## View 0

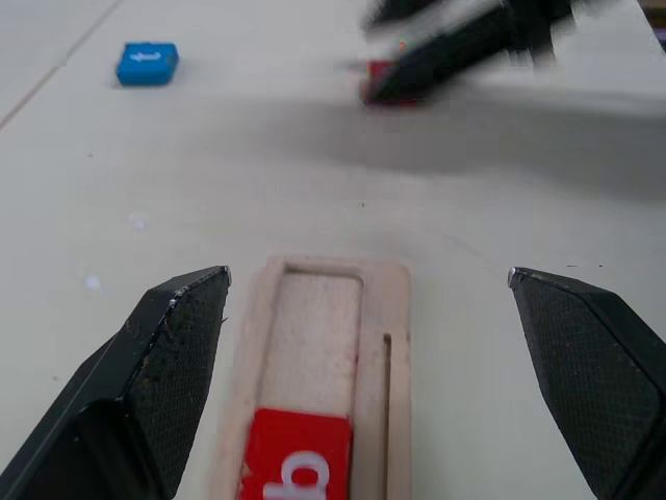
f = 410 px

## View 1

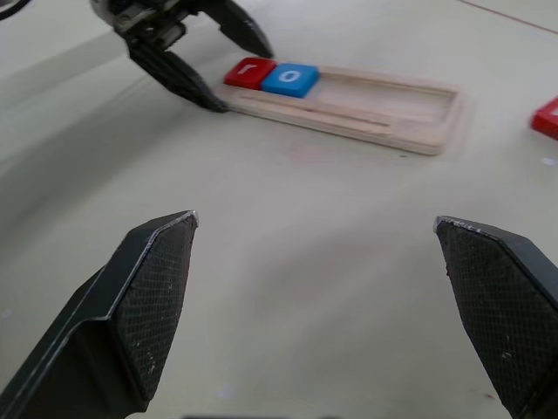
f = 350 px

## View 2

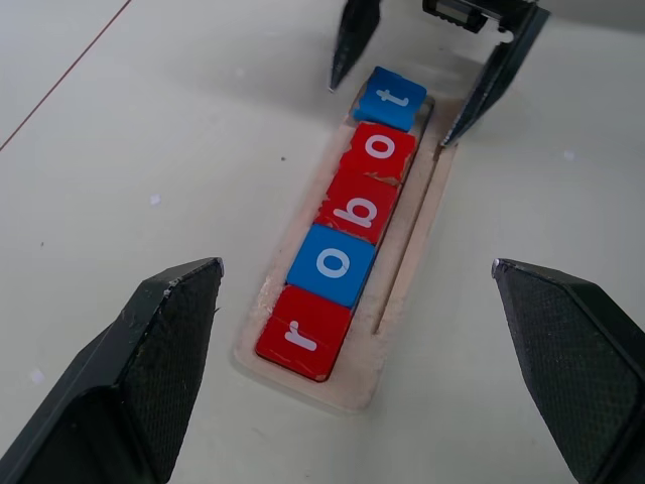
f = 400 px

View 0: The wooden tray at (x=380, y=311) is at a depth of 16 centimeters.
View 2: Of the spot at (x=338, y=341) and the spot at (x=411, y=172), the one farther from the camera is the spot at (x=411, y=172).
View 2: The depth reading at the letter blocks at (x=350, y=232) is 18 centimeters.
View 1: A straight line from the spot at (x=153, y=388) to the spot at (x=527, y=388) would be 7 centimeters long.
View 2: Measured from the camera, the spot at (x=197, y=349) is 8 centimeters away.
